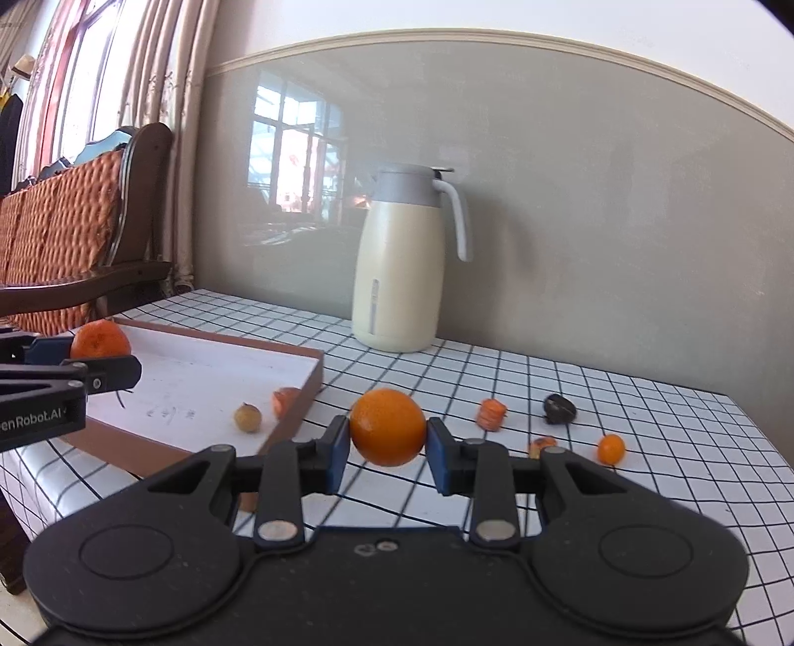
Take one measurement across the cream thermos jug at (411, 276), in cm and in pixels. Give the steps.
Physical span ~ 27.2 cm
Opposite edges: (402, 352), (426, 167)
Apparent span = sqrt((426 - 402)**2 + (352 - 167)**2) = 187 px
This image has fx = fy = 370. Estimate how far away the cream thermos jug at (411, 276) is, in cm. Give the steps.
Depth = focal length * physical span / apparent span = 370 * 27.2 / 187 = 53.8 cm
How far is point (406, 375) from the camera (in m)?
0.487
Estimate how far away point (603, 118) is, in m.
0.467
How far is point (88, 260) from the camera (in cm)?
63.1
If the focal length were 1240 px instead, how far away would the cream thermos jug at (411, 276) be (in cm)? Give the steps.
Depth = focal length * physical span / apparent span = 1240 * 27.2 / 187 = 180.4 cm
